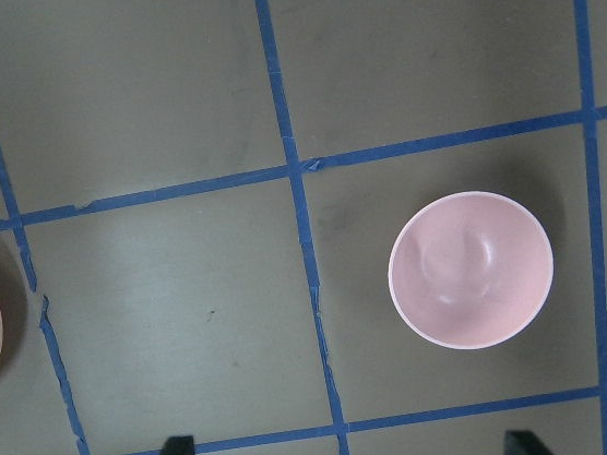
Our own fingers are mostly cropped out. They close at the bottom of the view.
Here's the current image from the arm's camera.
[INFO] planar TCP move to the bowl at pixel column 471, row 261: 0.119 m to the right, 0.032 m up.
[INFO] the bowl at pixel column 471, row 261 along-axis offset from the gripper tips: 0.264 m.
